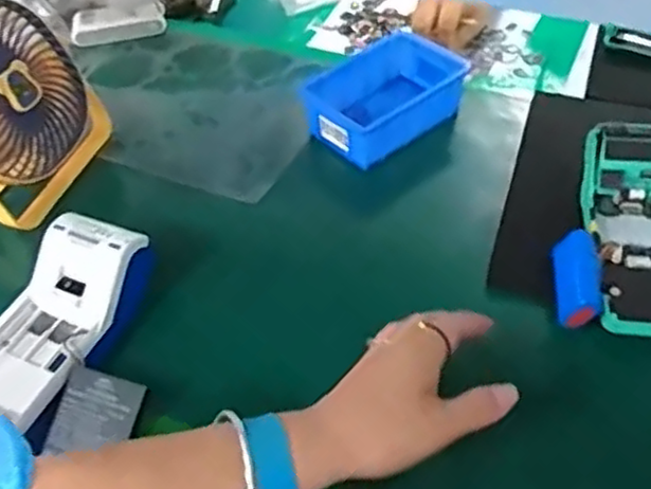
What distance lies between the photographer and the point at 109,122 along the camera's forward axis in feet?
2.316

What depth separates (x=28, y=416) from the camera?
475mm

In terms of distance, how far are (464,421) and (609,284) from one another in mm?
180

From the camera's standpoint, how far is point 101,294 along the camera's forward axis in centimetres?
52.9

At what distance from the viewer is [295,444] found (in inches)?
15.29

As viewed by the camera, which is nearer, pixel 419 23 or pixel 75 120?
pixel 75 120

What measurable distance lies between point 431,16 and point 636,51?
217mm

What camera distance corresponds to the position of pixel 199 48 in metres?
0.825

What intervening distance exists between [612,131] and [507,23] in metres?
0.329

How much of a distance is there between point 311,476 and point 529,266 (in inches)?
10.68

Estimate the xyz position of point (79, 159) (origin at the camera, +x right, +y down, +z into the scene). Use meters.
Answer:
(-0.240, -0.083, 0.687)

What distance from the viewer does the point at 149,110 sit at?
2.394ft

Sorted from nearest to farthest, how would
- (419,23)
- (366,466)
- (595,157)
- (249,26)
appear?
(366,466) → (595,157) → (419,23) → (249,26)

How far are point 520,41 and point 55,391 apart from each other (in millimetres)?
621

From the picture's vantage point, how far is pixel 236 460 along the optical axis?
1.233 feet

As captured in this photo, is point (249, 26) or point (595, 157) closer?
point (595, 157)

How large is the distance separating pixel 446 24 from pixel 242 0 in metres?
0.295

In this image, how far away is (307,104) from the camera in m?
0.682

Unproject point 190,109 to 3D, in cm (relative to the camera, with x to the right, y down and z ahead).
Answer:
(-14.0, -13.9, 72.6)

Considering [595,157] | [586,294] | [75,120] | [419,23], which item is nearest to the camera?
[586,294]

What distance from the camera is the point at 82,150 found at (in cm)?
68.4

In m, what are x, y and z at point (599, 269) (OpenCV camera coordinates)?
(0.198, 0.018, 0.521)

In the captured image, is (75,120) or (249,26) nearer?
(75,120)
